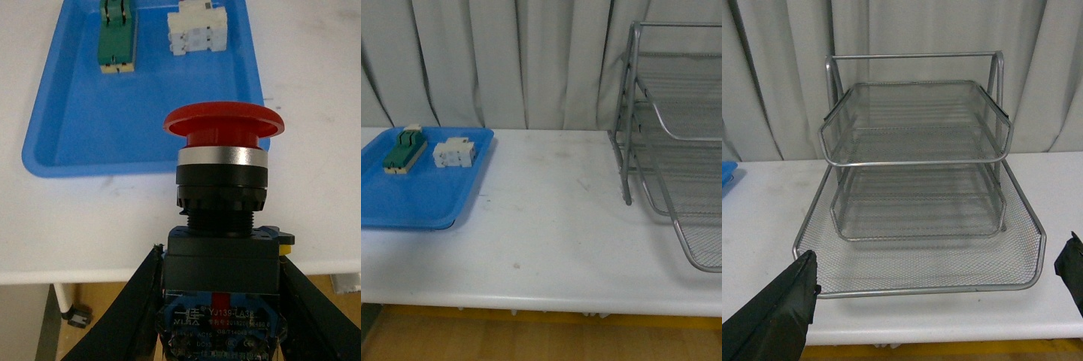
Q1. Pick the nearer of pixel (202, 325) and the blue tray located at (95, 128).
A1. Pixel (202, 325) sits closer.

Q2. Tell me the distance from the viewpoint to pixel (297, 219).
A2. 30.2 centimeters from the camera.

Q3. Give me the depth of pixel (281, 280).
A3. Close to 8.1 centimeters.

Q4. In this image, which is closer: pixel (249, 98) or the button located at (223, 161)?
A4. That would be the button located at (223, 161).

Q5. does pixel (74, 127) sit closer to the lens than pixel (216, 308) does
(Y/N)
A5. N

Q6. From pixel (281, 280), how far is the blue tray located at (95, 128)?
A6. Estimated: 33.2 centimeters.

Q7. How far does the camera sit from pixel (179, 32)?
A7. It's roughly 38.5 centimeters from the lens.

